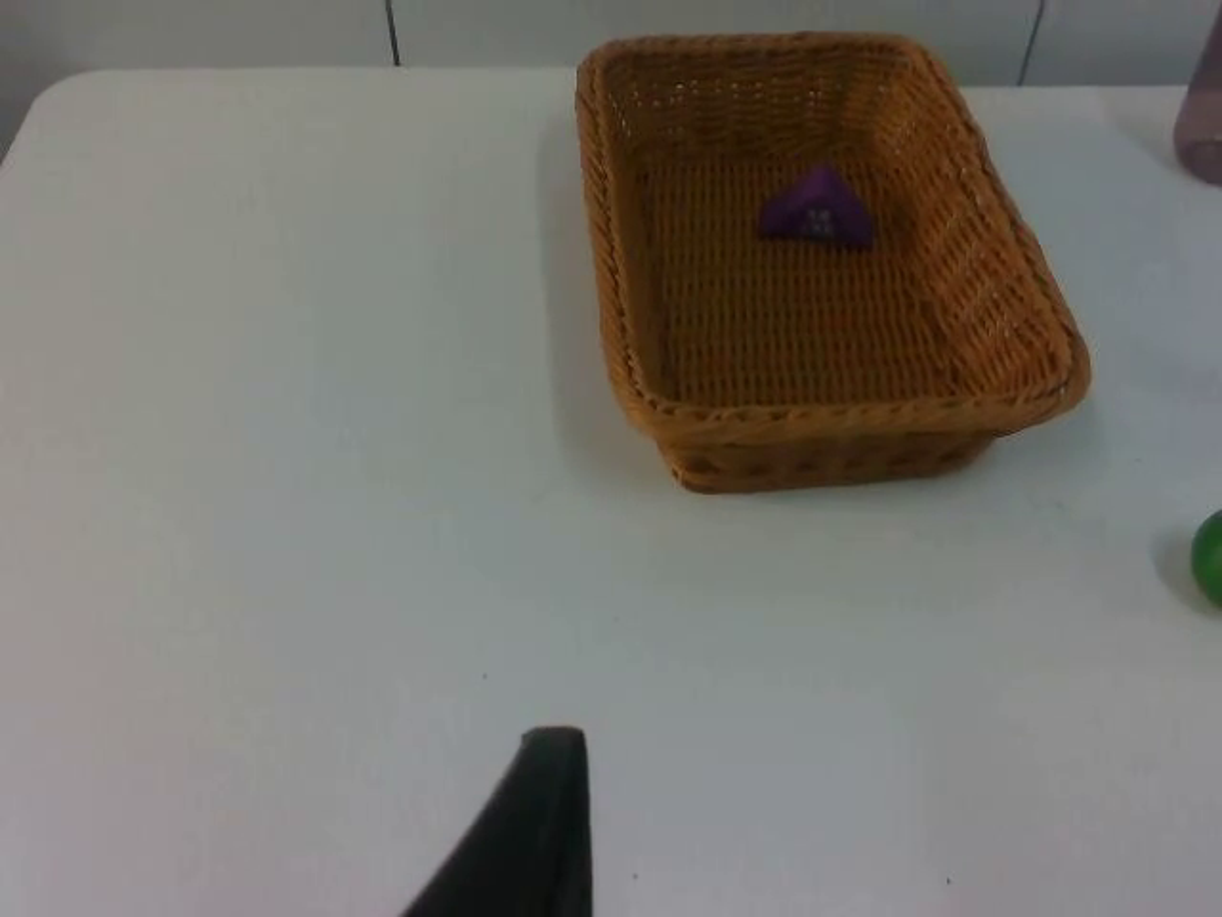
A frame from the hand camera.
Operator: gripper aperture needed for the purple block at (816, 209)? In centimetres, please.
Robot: 5.1 centimetres
